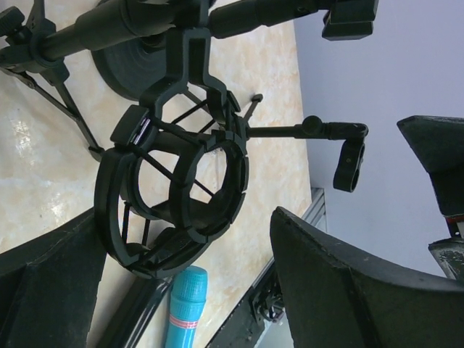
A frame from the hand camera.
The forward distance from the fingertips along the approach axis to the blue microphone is 4.0 centimetres.
